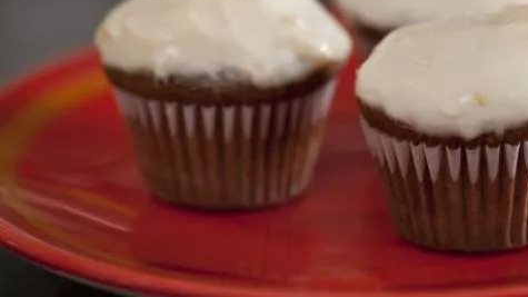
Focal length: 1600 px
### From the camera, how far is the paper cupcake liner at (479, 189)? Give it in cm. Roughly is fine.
42 centimetres

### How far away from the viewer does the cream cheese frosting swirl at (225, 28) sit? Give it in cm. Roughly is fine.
44 centimetres

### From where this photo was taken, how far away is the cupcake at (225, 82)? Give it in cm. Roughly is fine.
44 centimetres

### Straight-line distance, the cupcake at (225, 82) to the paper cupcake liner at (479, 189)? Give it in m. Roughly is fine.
0.08 metres

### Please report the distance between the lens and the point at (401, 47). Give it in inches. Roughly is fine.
17 inches

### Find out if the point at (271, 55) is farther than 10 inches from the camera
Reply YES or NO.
YES

